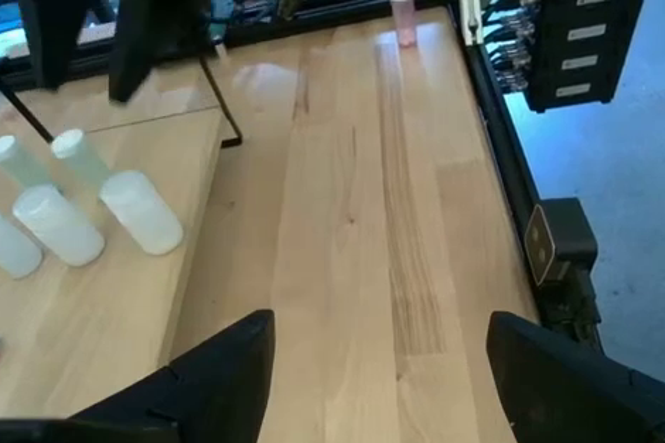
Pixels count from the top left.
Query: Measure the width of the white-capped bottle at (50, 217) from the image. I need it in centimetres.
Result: 3.4 centimeters
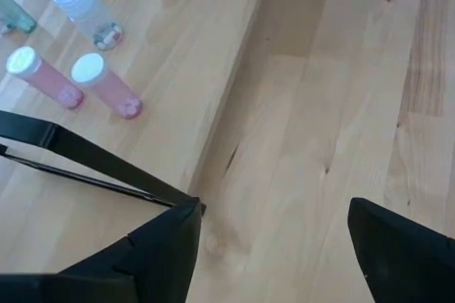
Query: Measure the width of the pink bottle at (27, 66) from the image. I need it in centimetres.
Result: 2.3 centimeters
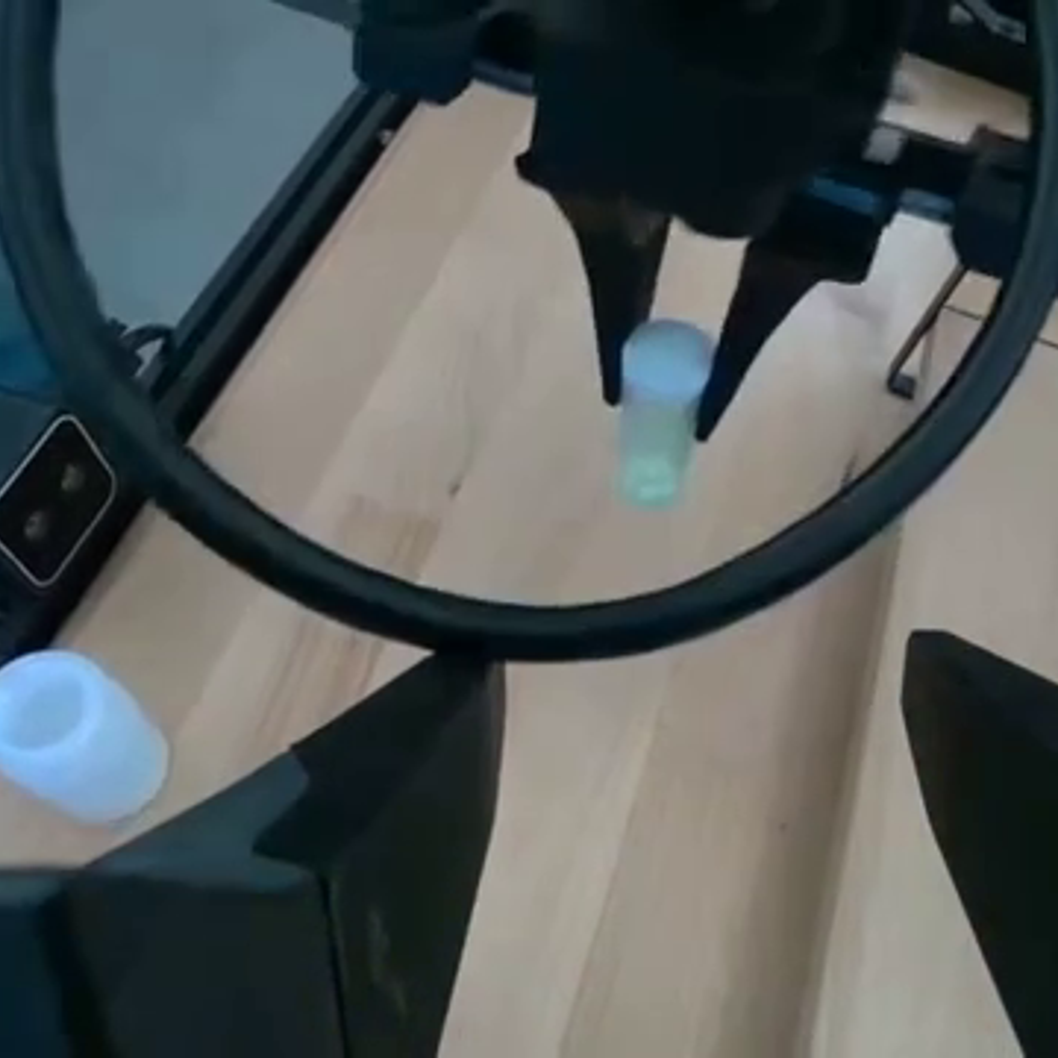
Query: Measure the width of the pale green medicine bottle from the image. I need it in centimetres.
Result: 2.2 centimeters
